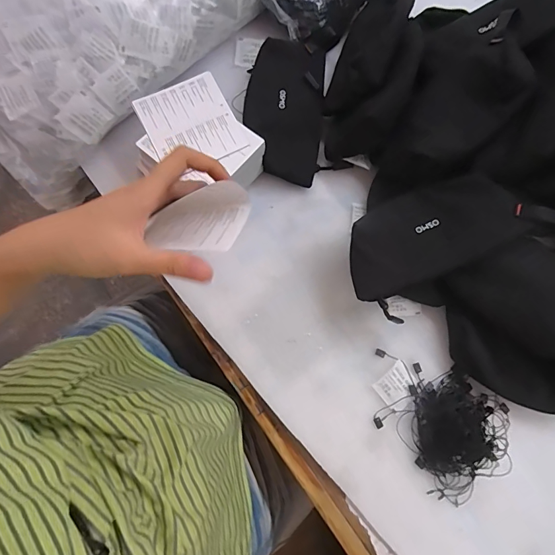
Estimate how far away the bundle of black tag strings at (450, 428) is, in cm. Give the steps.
Opposite edges: (381, 349), (482, 477)
Actual size ≈ 16.7 cm
Size in pixels = √((482 - 381)² + (477 - 349)²) = 163 px
Focal length ≈ 400 px
Distance = focal length · actual size / size in pixels = 400 · 16.7 / 163 = 41.0 cm
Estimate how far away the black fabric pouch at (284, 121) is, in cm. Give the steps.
Opposite edges: (295, 41), (277, 177)
Actual size ≈ 16.8 cm
Size in pixels = √((295 - 277)² + (177 - 41)²) = 137 px
Distance = focal length · actual size / size in pixels = 400 · 16.8 / 137 = 49.1 cm
